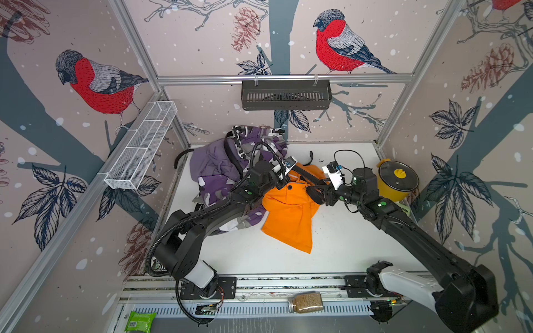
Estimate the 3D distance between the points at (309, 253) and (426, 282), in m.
0.402
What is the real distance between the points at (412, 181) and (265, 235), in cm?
71.4
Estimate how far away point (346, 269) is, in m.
0.799
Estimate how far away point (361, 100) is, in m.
1.071
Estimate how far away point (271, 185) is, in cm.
71.4
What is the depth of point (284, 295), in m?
0.732
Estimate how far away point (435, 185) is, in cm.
81.2
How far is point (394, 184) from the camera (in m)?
0.898
